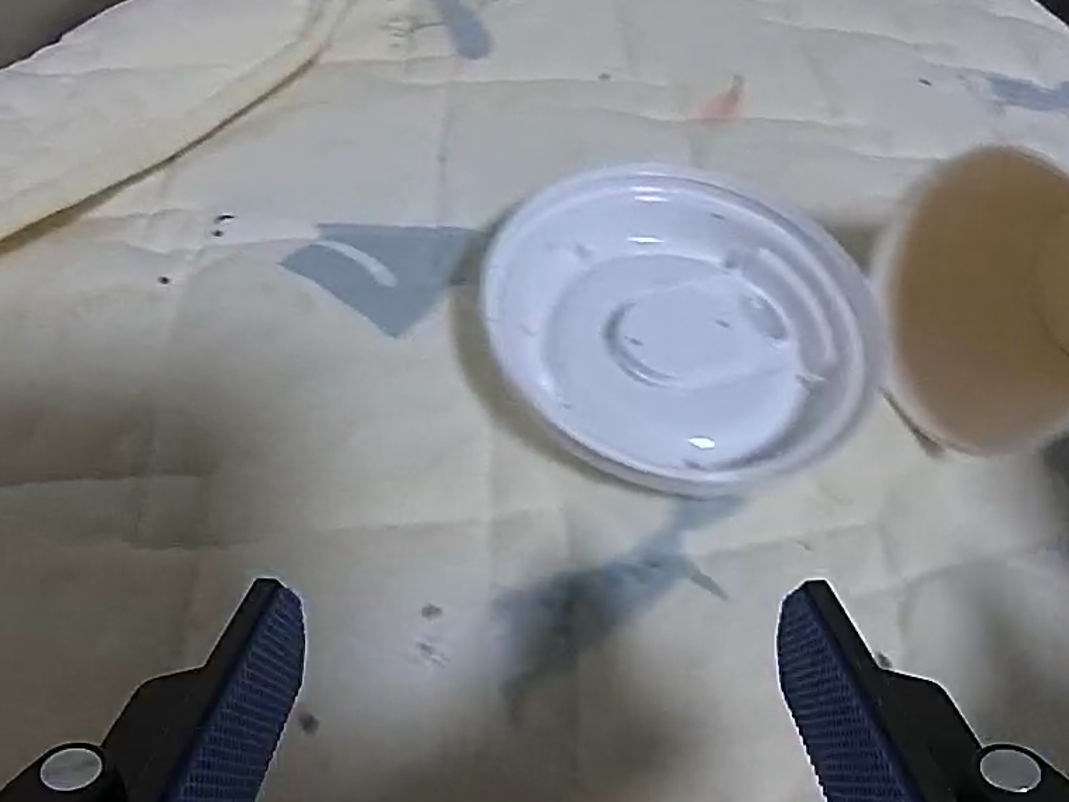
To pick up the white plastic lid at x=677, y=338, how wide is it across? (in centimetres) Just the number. 10.0
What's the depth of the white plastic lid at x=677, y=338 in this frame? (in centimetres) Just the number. 21.2
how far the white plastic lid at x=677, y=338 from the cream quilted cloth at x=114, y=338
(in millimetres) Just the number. 136
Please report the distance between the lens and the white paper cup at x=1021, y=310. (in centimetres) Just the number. 18.1
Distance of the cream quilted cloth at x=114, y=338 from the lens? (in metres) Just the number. 0.186
